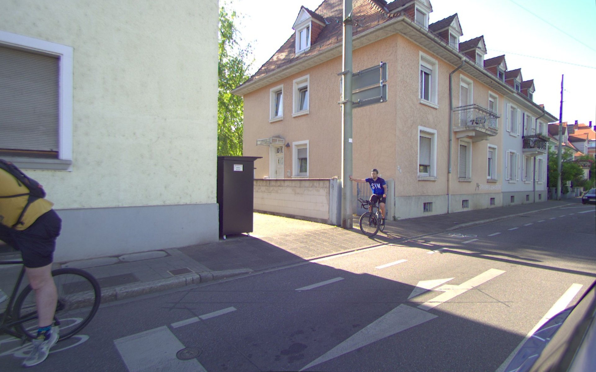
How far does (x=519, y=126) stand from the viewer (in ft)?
73.2

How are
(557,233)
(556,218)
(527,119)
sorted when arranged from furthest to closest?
(527,119)
(556,218)
(557,233)

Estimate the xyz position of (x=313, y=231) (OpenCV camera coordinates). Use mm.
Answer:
(560, 1329, 8613)

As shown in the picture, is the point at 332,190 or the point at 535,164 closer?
the point at 332,190

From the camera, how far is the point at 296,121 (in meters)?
16.7

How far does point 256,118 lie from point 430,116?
10448 mm

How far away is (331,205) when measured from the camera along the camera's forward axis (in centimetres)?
1005

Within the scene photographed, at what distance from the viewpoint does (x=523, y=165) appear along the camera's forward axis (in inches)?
900

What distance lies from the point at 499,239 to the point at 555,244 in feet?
3.85

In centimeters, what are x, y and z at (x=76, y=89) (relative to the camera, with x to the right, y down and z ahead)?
(-387, -160, 548)

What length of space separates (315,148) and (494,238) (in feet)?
29.2

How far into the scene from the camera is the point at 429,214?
44.2 feet

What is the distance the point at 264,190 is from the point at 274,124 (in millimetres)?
6308

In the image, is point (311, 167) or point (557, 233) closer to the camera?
point (557, 233)

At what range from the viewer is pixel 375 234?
8.87 metres

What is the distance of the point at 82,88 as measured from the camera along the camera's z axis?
553cm

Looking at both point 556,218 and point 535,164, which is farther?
point 535,164

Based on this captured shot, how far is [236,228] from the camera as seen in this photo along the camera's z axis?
760cm

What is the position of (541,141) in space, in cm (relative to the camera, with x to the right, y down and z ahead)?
(1856, -294, 2307)

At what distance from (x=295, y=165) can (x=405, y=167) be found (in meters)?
6.24

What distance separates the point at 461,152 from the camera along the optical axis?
16318 mm

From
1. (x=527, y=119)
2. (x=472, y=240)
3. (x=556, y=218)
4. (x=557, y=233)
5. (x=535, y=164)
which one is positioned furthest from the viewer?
(x=535, y=164)

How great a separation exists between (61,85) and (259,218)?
709 centimetres
